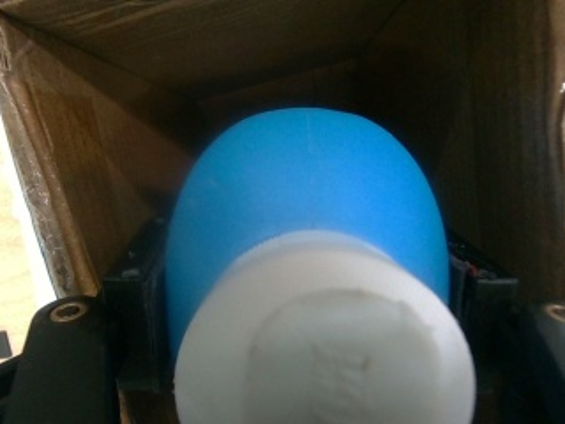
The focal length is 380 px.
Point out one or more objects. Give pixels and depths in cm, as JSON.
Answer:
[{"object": "open cardboard box", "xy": [80, 177], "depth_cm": 8.1}, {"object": "white round cap", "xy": [329, 345], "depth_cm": 5.4}]

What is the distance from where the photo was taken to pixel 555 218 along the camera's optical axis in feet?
0.242

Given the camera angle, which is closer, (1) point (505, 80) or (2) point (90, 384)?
(2) point (90, 384)

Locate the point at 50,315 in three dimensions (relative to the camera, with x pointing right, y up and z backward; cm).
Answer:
(-4.1, -1.8, -6.5)

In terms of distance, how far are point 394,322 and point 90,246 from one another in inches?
2.08

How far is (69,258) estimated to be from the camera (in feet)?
0.240

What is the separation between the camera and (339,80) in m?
0.224

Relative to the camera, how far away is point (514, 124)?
81mm

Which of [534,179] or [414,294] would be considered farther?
[534,179]

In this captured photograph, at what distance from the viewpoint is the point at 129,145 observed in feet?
0.350

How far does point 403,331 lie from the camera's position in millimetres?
54

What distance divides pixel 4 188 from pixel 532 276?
30.1 cm

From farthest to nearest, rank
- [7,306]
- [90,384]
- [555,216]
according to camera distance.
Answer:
1. [7,306]
2. [555,216]
3. [90,384]

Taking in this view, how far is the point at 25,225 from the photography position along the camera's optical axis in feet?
0.839

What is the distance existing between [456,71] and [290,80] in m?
0.136

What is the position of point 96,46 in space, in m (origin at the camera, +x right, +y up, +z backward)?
(-0.040, 0.035, -0.079)

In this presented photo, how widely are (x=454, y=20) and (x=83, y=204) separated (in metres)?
0.100

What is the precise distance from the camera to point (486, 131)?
92 mm
